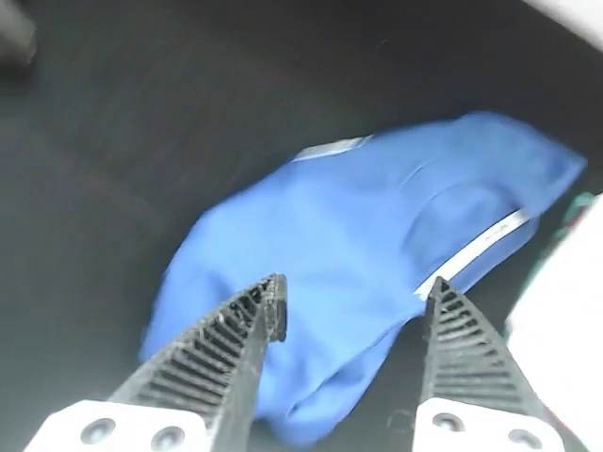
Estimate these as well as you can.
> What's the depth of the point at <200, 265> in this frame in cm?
27.4
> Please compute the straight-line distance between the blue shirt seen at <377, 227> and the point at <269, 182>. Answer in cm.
8.3
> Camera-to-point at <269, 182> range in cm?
30.5
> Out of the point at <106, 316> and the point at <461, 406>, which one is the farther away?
point at <106, 316>
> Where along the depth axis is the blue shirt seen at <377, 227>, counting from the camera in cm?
30.2
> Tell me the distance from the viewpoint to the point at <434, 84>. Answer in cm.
34.6
